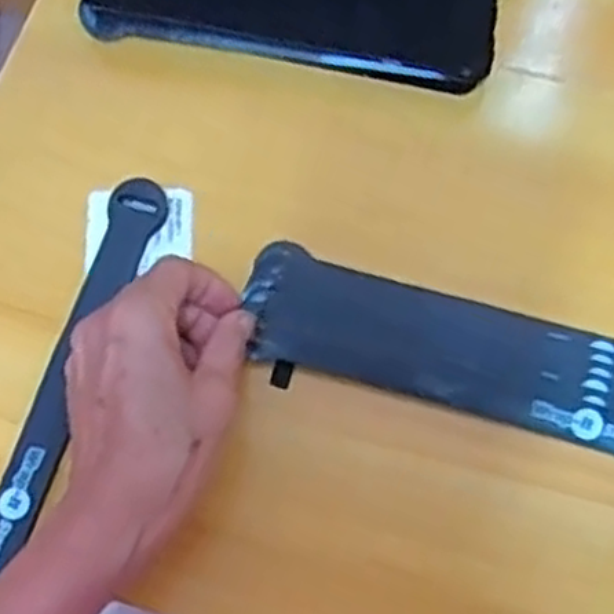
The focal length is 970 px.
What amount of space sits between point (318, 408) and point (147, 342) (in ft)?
0.33

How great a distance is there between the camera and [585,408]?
415 millimetres

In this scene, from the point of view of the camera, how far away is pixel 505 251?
1.484 feet

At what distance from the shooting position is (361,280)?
44.5cm

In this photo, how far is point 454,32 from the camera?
0.49 meters

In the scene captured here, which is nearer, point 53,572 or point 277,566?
point 53,572

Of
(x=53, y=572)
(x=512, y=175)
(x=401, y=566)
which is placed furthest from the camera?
(x=512, y=175)

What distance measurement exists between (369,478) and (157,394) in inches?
4.61

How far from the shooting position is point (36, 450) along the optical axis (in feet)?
1.33

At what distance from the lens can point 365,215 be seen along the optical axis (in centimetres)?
46.6

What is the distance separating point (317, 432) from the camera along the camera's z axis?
428 mm

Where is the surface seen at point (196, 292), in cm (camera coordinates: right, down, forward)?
(-4.7, -0.6, 40.8)

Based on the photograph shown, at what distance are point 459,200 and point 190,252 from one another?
0.13m

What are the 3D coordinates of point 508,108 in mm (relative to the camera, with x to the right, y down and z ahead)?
(99, -98, 477)

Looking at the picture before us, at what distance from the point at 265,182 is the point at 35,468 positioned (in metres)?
0.18

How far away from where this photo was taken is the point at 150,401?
1.164ft

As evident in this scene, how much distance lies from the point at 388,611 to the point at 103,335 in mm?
176

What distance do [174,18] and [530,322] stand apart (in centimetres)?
23.5

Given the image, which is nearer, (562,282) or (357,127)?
(562,282)

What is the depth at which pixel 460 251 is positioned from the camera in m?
0.46

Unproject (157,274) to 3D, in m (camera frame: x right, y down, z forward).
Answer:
(-0.060, -0.013, 0.386)

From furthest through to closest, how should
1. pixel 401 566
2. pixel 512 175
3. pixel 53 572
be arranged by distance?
pixel 512 175, pixel 401 566, pixel 53 572

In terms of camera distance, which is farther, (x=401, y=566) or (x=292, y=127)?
(x=292, y=127)
